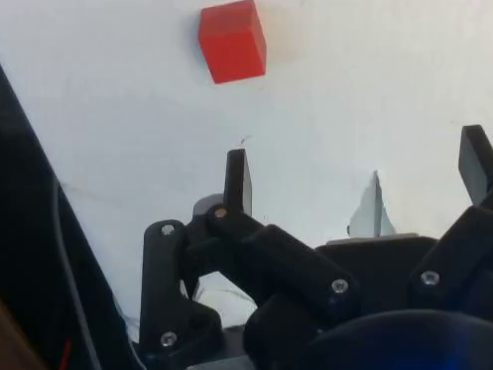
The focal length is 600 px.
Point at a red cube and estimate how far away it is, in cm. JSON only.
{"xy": [231, 33], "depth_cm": 51.4}
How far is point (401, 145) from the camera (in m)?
0.67
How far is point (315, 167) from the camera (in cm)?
69.7
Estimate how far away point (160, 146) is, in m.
0.68
